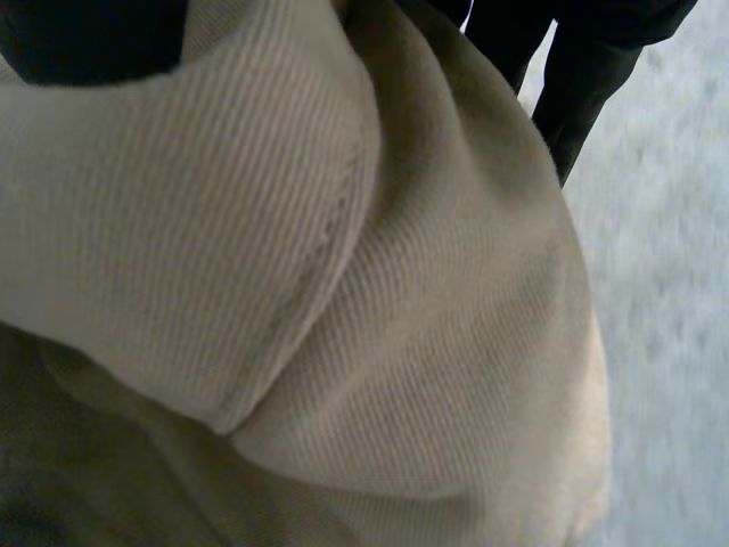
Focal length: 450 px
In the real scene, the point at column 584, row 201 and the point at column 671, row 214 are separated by 9.6 cm, point to point.
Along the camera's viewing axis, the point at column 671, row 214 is 50.0 cm out.
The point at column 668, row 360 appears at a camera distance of 45.8 cm.
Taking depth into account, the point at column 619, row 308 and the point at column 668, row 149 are 20.7 cm apart.
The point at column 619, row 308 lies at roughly 47.5 cm from the camera.
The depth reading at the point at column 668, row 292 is 47.7 cm.
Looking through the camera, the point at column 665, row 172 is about 51.4 cm away.
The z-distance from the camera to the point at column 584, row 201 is 51.0 cm.
